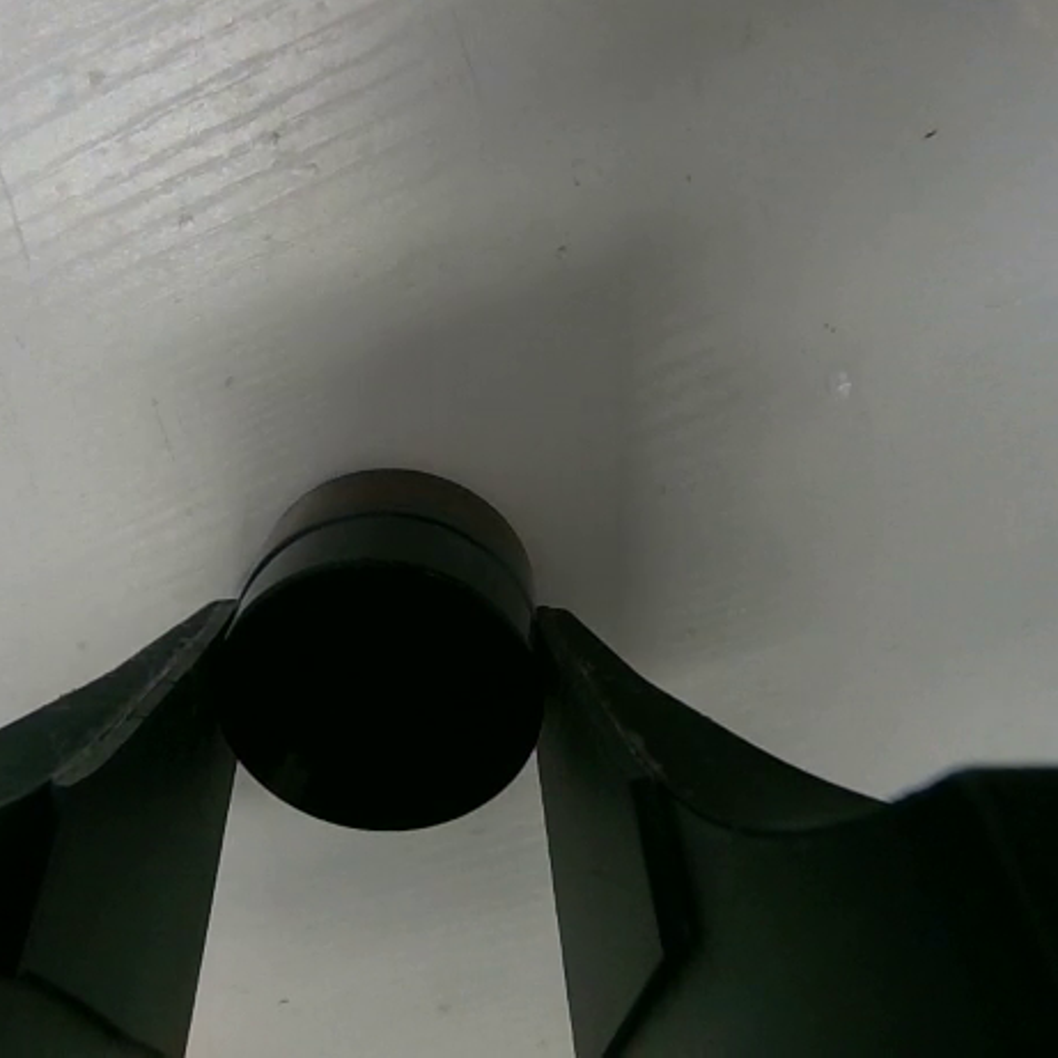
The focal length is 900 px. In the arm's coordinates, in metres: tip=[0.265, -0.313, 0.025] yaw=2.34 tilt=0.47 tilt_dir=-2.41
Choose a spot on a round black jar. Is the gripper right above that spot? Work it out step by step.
Round black jar: pixel (379, 646)
Where the gripper would land: (390, 624)
Offset right in the picture ~ 0.000 m
Offset up in the picture ~ 0.013 m (as if seen from straight overhead; perspective puts the point's pixel below the landing spot)
Picture right, in the arm's axes = (cos(yaw), sin(yaw)) = (cos(2.34), sin(2.34)) = (-0.696, 0.718)
Picture up, in the arm's axes = (-sin(yaw), cos(yaw)) = (-0.718, -0.696)
Move = offset right * picture right + offset up * picture up = 0.000 * (-0.696, 0.718) + 0.013 * (-0.718, -0.696) = (-0.009, -0.009) m
Goal = tip + move = (0.265, -0.313) + (-0.009, -0.009) = (0.256, -0.322) m
Distance to move = sqrt((-0.009)**2 + (-0.009)**2) = 0.013 m
Lined up (within 0.02 m)? 0.013 < 0.02, so yes
